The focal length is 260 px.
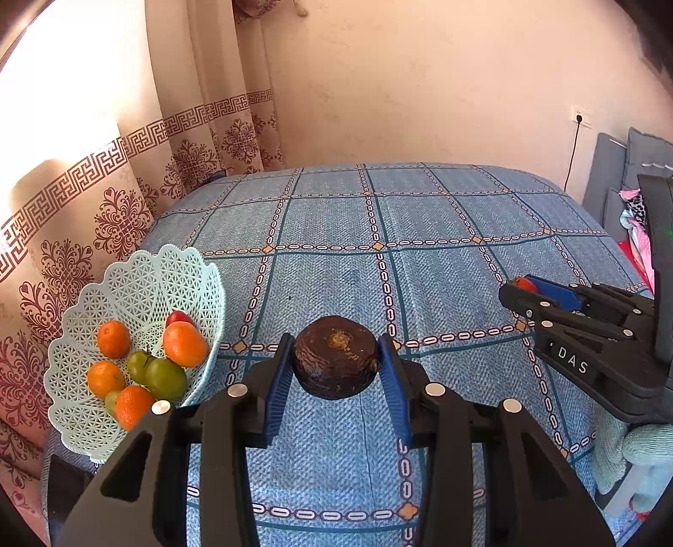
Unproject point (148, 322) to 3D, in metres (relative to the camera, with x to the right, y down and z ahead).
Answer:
(-0.196, 0.050, 0.219)

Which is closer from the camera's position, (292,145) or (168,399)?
(168,399)

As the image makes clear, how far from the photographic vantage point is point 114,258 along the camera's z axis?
1.084 feet

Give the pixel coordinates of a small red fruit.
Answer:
(178, 317)

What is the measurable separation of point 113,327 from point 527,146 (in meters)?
1.47

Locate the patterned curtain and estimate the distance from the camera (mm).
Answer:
(124,176), 298 mm

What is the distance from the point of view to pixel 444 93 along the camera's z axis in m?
0.82

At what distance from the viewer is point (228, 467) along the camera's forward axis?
4.4 cm

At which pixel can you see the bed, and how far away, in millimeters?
[444,261], 265 millimeters

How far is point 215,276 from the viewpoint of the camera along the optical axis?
19.6 cm

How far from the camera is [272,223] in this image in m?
0.33

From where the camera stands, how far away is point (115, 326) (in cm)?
18.0

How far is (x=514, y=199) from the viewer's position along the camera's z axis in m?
0.35

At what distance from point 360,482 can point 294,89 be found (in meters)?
1.15

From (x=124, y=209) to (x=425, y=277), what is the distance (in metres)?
0.45

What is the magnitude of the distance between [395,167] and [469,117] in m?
0.75

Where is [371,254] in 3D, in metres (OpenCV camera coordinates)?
(0.038, -0.021, 0.281)

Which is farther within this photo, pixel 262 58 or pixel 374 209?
pixel 262 58

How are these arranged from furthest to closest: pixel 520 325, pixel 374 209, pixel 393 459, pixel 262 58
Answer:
pixel 262 58, pixel 374 209, pixel 520 325, pixel 393 459

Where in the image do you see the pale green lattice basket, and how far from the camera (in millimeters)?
[137, 278], 224 millimeters

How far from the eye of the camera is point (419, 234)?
0.970 feet
